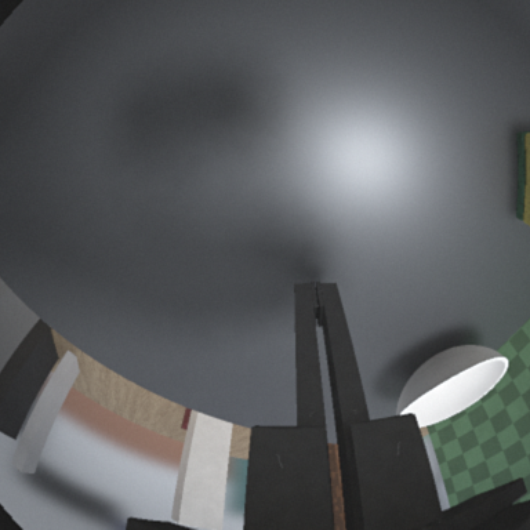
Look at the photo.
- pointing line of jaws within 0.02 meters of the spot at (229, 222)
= no
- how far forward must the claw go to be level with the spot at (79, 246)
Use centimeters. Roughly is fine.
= 1
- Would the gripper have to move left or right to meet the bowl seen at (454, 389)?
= right
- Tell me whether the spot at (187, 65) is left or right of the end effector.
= left
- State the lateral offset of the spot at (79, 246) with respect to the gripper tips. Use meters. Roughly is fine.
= left: 0.15
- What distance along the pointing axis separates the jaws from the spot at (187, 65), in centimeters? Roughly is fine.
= 1
